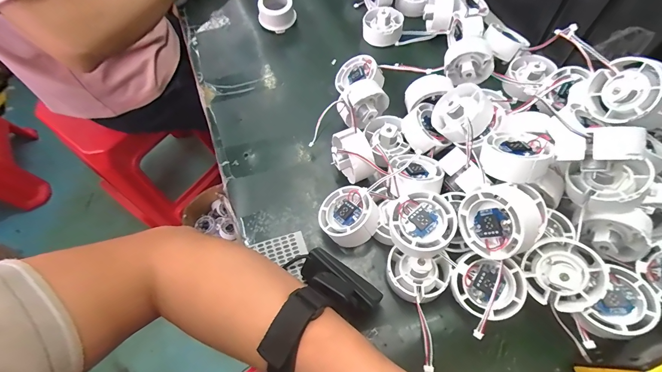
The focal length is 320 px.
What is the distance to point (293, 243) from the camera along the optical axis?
32.2cm

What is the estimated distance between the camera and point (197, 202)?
0.91 metres

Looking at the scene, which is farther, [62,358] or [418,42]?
[418,42]

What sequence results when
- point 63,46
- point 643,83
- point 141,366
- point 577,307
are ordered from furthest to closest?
point 141,366
point 63,46
point 643,83
point 577,307

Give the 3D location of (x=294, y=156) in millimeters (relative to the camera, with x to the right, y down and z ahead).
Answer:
(-42, -34, 374)

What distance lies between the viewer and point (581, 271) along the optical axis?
24.6 cm

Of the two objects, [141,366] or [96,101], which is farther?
[141,366]

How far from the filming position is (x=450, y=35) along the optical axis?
1.403ft

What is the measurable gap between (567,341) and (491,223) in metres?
0.12

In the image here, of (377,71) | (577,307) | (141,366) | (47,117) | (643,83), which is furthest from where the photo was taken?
(141,366)

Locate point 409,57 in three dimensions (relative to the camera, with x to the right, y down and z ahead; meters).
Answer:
(0.116, -0.191, 0.476)

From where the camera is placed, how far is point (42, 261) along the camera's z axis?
0.24 m

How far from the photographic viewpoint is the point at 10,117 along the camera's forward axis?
1.65 m

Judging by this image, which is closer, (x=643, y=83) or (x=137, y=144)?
(x=643, y=83)

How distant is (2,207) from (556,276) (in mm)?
1646

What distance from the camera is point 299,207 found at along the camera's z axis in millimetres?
338

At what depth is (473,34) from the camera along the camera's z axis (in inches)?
15.40

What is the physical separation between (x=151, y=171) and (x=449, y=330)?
1.40 m

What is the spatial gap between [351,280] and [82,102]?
0.72 metres

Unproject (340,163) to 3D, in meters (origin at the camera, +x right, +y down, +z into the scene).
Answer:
(0.010, -0.023, 0.326)

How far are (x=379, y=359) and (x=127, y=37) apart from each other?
0.50 metres

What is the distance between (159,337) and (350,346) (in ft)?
3.40

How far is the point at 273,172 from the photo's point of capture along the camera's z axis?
14.41 inches
